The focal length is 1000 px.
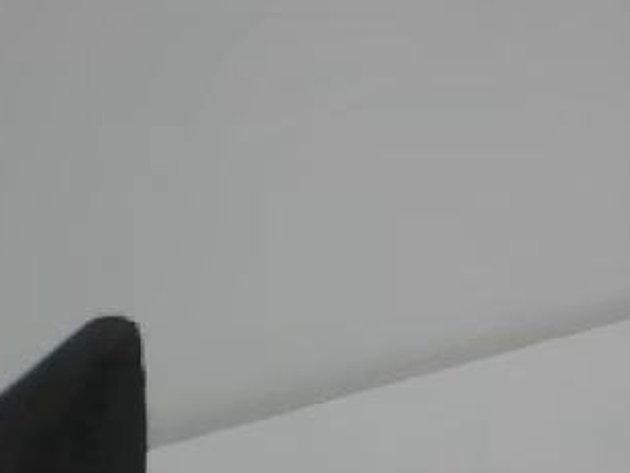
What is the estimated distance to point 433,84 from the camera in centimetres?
57.2

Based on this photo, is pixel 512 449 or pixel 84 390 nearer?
pixel 84 390

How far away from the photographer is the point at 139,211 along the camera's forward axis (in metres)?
0.539

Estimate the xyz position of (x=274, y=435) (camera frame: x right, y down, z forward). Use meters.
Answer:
(-0.022, 0.113, 0.595)

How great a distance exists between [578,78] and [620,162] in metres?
0.076

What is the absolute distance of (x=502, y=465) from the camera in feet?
1.852

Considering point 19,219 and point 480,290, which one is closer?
point 19,219

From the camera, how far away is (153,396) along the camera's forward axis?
59.6 centimetres

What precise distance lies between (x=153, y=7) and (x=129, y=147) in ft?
0.244

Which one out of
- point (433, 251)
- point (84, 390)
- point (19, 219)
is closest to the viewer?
point (84, 390)

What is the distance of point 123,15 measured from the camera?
1.601 feet

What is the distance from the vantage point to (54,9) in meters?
0.475

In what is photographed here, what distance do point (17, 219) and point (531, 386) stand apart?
1.061 ft

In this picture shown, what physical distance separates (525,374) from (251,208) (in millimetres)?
214

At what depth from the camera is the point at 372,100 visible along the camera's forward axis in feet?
1.841

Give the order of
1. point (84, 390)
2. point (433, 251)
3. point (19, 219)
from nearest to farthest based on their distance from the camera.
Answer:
point (84, 390) → point (19, 219) → point (433, 251)

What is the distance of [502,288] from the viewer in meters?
0.665

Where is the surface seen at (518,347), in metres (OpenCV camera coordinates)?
(0.141, 0.076, 0.695)

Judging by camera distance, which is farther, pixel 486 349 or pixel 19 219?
pixel 486 349

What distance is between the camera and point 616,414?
1.990ft

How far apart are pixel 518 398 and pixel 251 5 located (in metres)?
0.291

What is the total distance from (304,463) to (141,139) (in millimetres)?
199

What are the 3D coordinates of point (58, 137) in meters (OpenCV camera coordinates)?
(-0.126, -0.049, 0.505)
